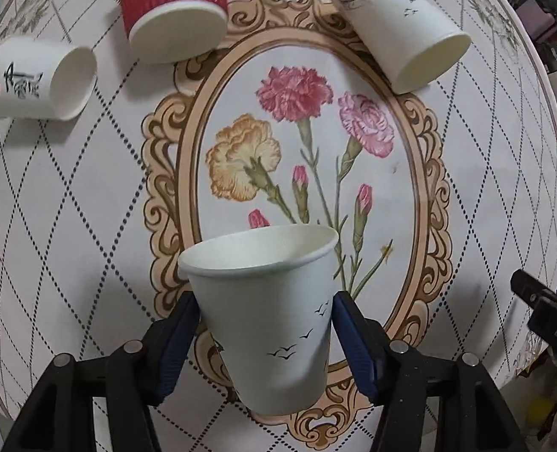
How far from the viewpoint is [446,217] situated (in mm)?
167

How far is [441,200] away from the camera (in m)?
0.166

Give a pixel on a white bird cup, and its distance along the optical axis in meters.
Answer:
(399, 23), 0.106 meters

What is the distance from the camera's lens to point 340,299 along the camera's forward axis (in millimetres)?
106

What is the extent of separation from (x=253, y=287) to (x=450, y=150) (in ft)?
0.605

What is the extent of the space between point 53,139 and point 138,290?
0.135 metres

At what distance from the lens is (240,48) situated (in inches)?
5.83

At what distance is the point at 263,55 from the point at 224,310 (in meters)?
0.159

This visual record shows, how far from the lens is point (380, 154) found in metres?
0.160

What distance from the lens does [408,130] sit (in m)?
0.162

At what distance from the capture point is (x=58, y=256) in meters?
0.138

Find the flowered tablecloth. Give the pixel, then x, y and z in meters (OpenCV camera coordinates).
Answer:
[72, 236], at (-0.143, 0.007, 0.140)

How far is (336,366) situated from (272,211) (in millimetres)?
117

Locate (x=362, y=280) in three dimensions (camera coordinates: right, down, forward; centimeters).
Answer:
(5.4, 3.5, 16.1)

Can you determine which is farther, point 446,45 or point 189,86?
point 189,86

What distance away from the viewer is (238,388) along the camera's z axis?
109 millimetres

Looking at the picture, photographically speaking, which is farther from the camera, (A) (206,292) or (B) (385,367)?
(A) (206,292)

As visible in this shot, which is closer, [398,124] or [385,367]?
[385,367]

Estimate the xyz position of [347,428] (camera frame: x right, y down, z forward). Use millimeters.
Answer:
(61, 169, 165)
